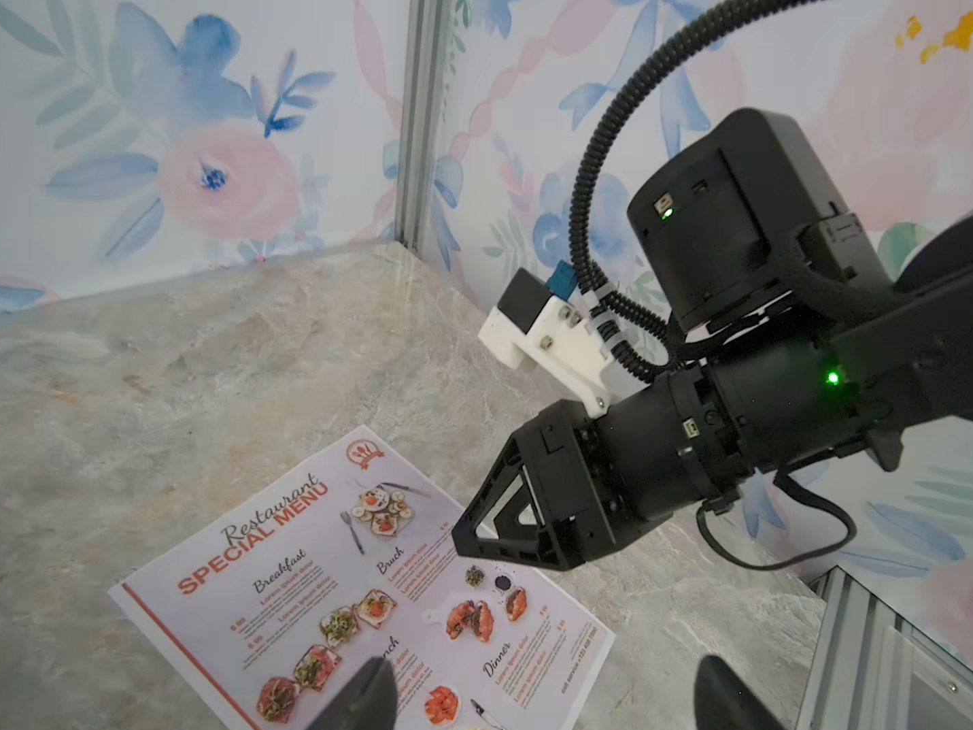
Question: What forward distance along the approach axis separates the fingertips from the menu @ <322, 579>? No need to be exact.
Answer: About 20 centimeters.

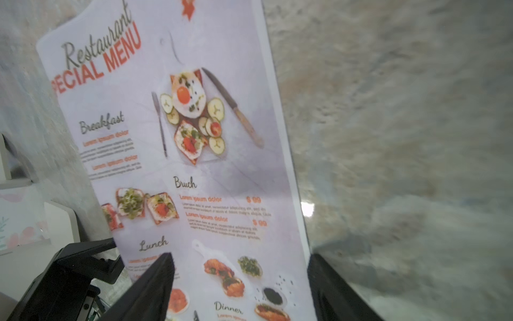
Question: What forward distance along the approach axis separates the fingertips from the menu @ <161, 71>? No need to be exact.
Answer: About 5 centimeters.

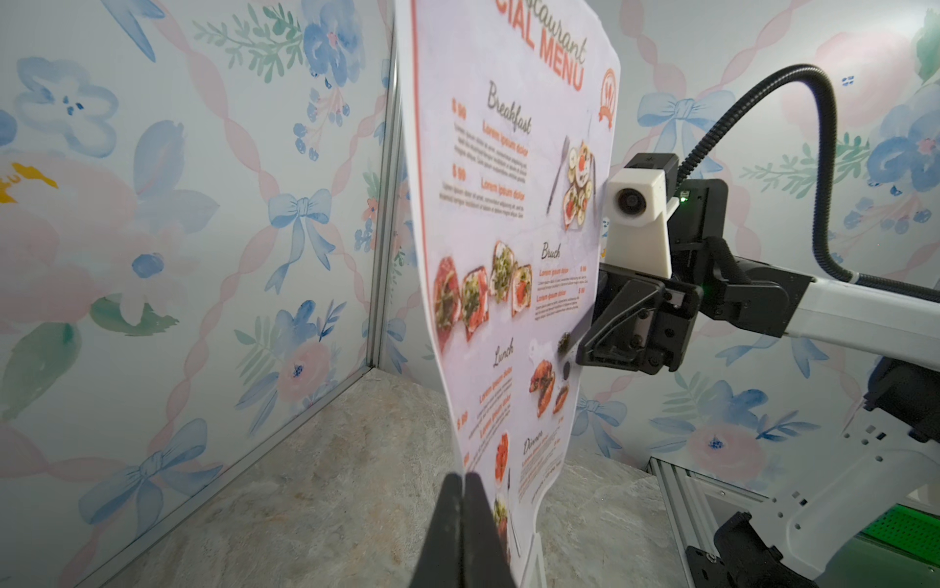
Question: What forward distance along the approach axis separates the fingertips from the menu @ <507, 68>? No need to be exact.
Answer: About 6 centimeters.

